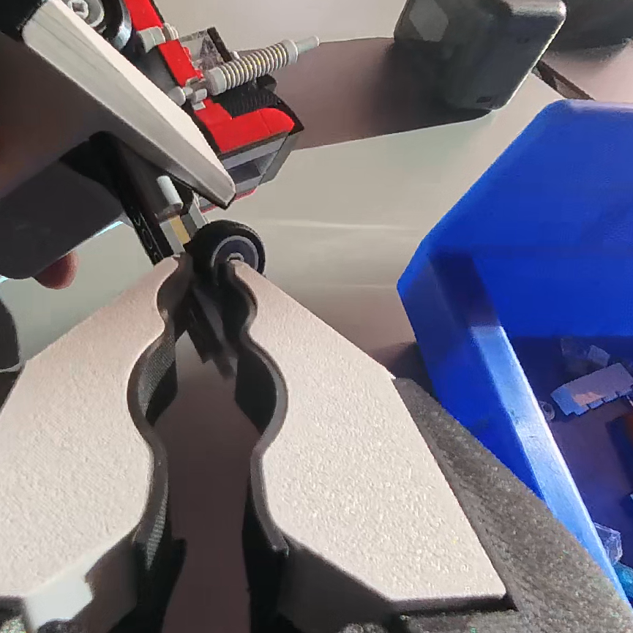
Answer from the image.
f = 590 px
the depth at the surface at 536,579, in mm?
Somewhere near 73 mm.
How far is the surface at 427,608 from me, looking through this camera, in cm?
Approximately 6.7 cm.
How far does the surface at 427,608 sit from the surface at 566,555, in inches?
Close to 0.8 in.
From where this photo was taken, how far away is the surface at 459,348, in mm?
Depth: 193 mm.
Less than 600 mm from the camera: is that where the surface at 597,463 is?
Yep
